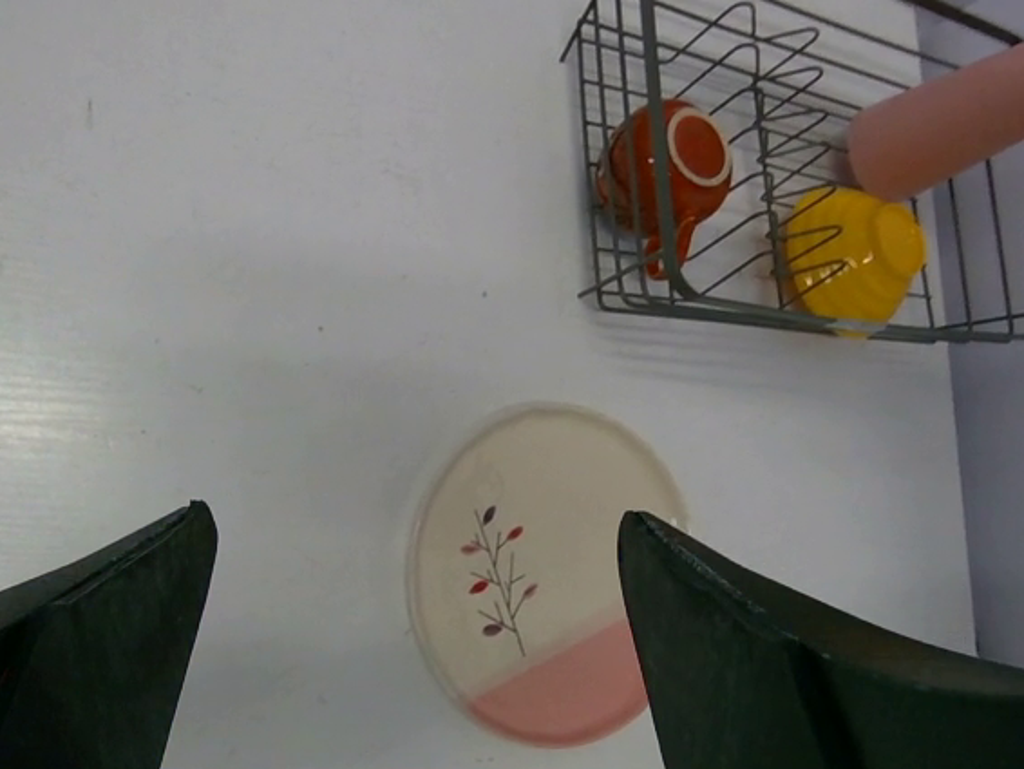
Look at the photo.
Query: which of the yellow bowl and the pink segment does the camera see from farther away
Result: the yellow bowl
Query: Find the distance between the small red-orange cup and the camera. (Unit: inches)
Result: roughly 16.9 inches
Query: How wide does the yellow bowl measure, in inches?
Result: roughly 4.1 inches
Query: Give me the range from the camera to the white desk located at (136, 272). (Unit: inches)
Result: roughly 14.5 inches
